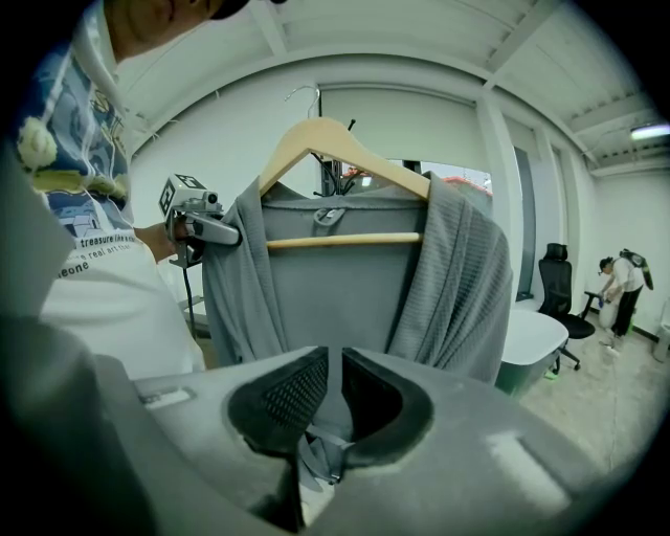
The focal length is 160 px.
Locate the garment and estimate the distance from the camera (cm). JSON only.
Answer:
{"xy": [345, 293], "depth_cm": 19.2}

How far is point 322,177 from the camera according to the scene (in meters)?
1.076

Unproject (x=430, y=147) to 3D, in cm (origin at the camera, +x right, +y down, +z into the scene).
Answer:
(77.6, -98.3, 99.7)

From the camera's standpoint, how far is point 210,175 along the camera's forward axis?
95.0cm

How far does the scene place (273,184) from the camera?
18.9 cm

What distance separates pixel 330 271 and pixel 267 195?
0.458 ft

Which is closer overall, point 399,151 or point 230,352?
point 230,352

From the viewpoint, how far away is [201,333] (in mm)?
635

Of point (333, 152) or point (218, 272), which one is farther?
point (218, 272)

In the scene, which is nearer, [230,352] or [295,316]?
[295,316]

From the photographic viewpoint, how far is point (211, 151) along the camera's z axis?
916 millimetres

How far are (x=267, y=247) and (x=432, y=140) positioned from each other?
1568mm

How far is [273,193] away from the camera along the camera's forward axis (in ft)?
0.659

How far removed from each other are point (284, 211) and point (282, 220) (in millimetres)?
12

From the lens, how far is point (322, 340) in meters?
0.197

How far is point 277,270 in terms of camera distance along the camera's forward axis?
0.210 metres

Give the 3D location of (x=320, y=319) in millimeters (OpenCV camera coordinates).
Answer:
(-20, 69, 199)

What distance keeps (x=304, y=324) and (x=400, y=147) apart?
141.5cm
